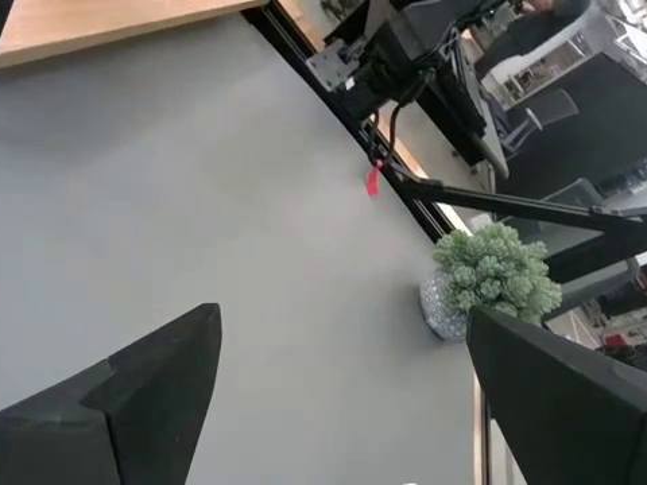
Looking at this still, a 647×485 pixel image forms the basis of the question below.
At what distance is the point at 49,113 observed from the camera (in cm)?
26.8

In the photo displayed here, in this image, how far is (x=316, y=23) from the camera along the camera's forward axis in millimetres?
680

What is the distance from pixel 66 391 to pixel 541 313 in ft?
1.578

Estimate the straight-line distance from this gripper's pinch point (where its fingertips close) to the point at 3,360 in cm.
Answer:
17.7

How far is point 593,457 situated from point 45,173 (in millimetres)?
283

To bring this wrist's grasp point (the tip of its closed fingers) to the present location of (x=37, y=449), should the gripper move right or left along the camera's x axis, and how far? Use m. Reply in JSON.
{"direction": "left", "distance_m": 0.035}

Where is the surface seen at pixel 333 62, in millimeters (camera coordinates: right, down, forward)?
(14, -256, 624)

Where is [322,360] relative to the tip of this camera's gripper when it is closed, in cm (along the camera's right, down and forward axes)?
(-0.7, 7.6, 24.6)

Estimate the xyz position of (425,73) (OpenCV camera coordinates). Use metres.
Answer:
(0.123, -0.206, 0.536)

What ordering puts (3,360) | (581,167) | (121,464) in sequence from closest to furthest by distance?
(121,464) → (3,360) → (581,167)

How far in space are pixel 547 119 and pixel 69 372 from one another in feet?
14.310

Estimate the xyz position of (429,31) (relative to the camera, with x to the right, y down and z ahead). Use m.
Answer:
(0.121, -0.243, 0.507)

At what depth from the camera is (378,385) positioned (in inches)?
15.56

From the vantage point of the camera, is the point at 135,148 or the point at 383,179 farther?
the point at 383,179

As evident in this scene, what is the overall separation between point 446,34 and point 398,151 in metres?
0.221

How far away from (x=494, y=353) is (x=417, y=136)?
31.59 inches

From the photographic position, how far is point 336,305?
0.404 metres

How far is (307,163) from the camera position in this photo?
483mm

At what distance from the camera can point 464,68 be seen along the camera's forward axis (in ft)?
3.335

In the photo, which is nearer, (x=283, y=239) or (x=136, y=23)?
(x=136, y=23)

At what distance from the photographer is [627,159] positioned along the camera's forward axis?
3.337 meters

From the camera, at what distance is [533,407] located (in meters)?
0.082

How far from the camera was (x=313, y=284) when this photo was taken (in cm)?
39.1

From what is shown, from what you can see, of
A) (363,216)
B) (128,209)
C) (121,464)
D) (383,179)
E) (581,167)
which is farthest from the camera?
(581,167)

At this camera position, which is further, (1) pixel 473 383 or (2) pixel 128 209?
(1) pixel 473 383

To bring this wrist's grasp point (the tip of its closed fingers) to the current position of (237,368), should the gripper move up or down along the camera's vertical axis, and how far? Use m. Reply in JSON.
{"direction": "down", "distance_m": 0.064}

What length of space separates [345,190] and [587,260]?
14.00 inches
